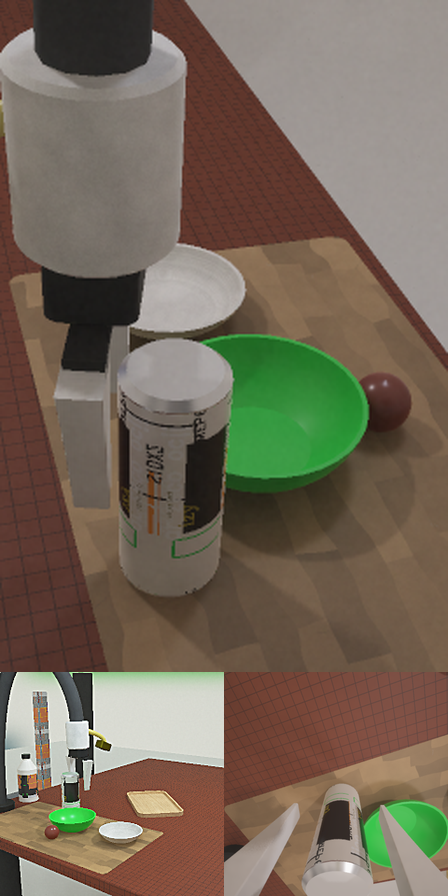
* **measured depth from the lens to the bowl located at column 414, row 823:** 23.8 centimetres
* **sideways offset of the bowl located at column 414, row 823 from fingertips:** Right by 12.1 centimetres
